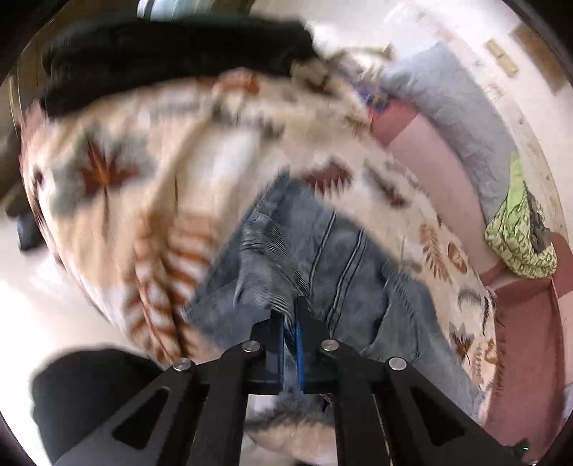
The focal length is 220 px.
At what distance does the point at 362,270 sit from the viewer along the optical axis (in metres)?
0.21

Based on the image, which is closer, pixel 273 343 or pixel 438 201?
pixel 273 343

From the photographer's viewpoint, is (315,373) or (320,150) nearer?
(315,373)

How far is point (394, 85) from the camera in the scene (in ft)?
1.57

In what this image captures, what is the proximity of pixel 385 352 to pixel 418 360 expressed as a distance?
0.281 feet

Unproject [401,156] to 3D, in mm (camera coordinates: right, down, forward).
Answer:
(363, -281, 582)

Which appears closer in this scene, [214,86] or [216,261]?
[216,261]

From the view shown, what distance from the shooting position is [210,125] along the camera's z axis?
9.40 inches

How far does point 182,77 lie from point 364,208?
37.7 centimetres

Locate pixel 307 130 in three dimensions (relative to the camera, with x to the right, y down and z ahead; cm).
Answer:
(3.6, -18.4, 31.7)

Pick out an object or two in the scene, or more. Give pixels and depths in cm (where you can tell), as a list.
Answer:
- pink sheet [430, 143]: 52.3 cm
- black cloth [161, 54]

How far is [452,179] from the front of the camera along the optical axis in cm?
53.4

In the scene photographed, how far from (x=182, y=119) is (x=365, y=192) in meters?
0.31

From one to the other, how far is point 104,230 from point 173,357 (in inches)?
4.74

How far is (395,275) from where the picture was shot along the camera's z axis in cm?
24.7

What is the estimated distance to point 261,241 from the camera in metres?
0.17

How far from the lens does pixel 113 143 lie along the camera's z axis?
0.532 ft

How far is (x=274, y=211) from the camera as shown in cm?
19.4
